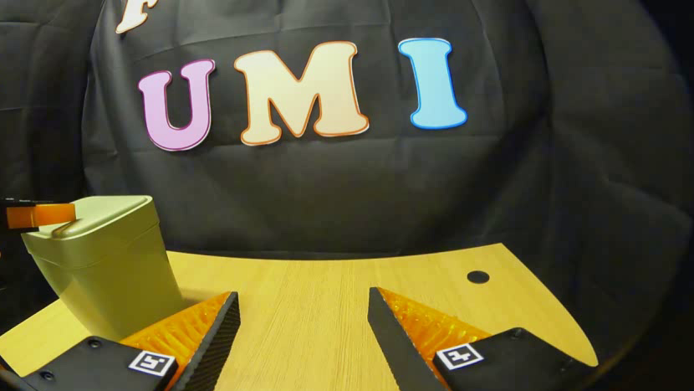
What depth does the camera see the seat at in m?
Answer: I can't see the seat here.
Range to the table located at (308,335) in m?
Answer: approximately 0.408 metres
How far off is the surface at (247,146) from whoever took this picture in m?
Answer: approximately 0.740 metres
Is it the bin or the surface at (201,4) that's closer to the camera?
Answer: the bin
